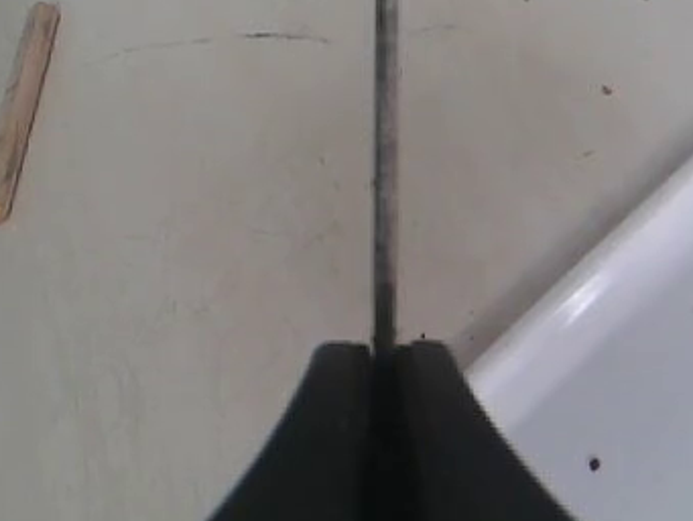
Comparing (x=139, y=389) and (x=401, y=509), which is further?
(x=139, y=389)

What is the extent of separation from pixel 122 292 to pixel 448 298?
0.16 m

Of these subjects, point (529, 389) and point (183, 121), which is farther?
point (183, 121)

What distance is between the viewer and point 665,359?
0.26m

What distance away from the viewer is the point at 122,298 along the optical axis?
0.42m

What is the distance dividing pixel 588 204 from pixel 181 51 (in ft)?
0.86

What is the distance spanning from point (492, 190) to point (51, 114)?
0.31m

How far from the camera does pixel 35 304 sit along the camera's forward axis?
45.6 centimetres

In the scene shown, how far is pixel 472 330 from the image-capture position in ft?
1.00

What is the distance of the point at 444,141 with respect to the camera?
0.35 m

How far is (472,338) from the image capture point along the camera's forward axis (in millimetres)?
303

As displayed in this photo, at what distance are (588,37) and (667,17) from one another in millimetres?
28

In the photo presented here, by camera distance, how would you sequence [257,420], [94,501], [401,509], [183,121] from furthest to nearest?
[183,121]
[94,501]
[257,420]
[401,509]

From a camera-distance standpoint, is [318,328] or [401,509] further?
[318,328]

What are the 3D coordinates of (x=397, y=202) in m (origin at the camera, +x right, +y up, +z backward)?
(0.018, 0.020, -0.347)

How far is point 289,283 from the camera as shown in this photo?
362 millimetres

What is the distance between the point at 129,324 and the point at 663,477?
22.9 centimetres

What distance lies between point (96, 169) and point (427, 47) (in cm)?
18.8

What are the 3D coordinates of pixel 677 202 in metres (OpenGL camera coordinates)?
(0.091, 0.016, -0.273)

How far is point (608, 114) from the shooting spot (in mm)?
313

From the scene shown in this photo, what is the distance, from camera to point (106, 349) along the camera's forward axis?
408 millimetres

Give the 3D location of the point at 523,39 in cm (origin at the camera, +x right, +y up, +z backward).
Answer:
(6.4, 7.9, -35.3)

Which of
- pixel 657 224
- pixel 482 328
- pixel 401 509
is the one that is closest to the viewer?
pixel 401 509
